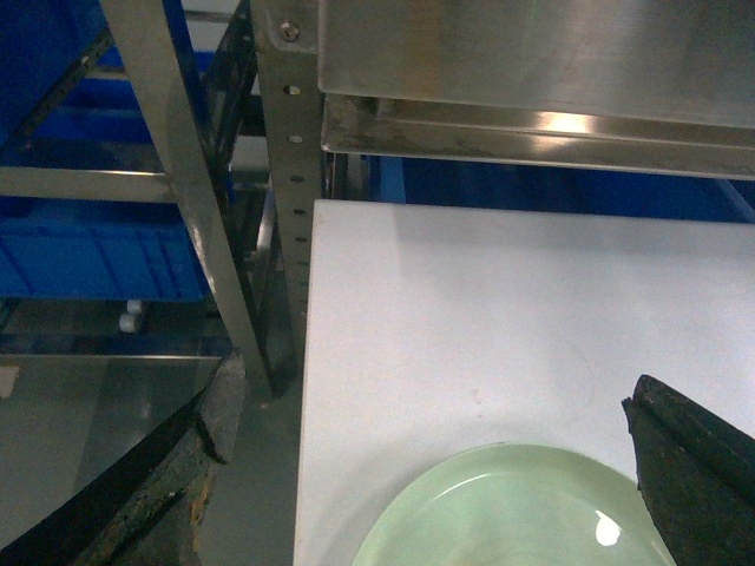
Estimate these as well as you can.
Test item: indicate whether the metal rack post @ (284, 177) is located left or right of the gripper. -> left
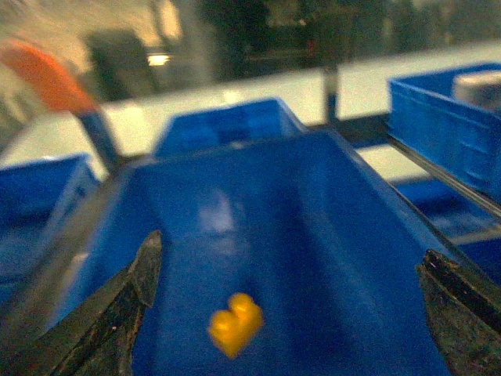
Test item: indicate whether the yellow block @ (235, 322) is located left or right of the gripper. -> left
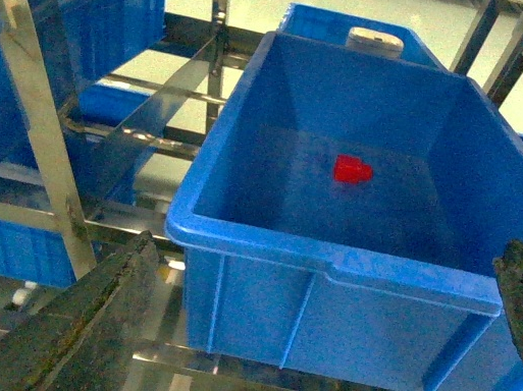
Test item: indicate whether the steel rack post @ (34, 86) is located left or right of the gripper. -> left
